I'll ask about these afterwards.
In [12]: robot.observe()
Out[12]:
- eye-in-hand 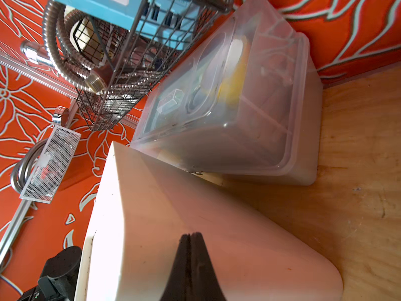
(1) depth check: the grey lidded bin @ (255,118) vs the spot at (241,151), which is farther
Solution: spot at (241,151)
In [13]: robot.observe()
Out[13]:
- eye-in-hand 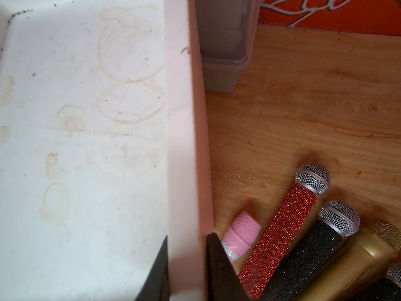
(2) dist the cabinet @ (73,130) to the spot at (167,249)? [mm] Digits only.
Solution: 98
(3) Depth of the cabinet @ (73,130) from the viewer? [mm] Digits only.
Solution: 113
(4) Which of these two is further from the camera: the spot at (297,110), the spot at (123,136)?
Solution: spot at (297,110)
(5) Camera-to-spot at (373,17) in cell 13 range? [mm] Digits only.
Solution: 356
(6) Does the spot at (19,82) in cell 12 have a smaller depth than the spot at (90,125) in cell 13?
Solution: No
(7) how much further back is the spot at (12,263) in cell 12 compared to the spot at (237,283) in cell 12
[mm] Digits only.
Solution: 498
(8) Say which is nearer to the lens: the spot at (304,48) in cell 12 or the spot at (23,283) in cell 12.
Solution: spot at (304,48) in cell 12
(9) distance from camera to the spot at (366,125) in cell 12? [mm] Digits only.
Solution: 261
